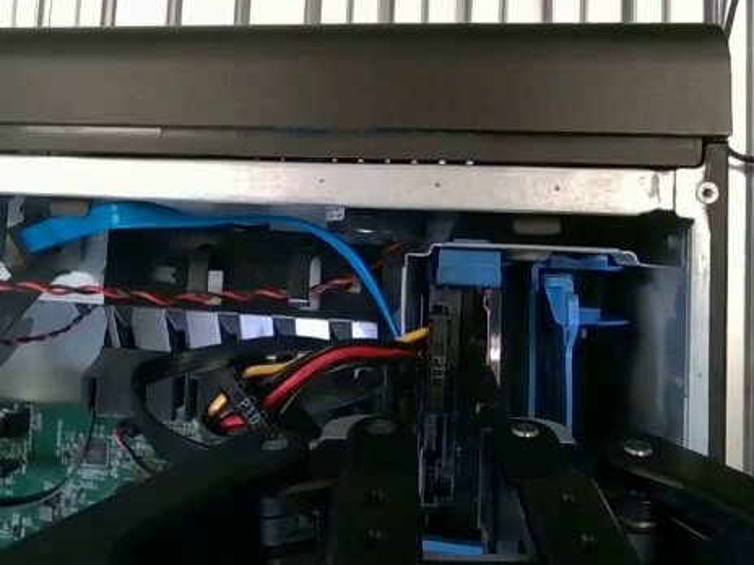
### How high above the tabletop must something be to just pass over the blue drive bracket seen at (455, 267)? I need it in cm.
16.1 cm

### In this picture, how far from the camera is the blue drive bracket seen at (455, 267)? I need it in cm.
16.3 cm

